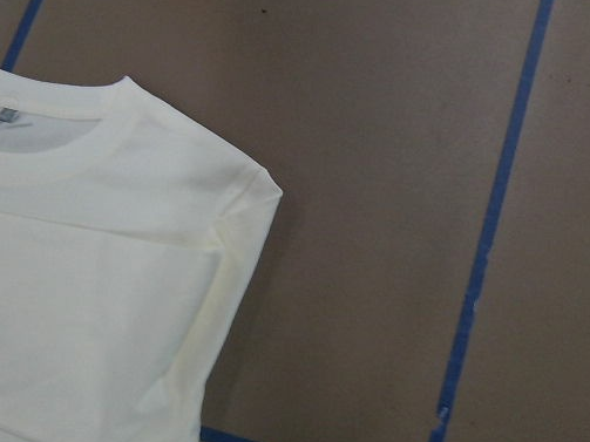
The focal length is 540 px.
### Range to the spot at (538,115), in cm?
40.7 cm

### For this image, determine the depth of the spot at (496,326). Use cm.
37.6 cm

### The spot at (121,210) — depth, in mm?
414 mm

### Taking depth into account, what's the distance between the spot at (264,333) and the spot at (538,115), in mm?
263 mm

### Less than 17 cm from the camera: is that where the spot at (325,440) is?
no

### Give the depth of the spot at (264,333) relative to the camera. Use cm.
38.7 cm

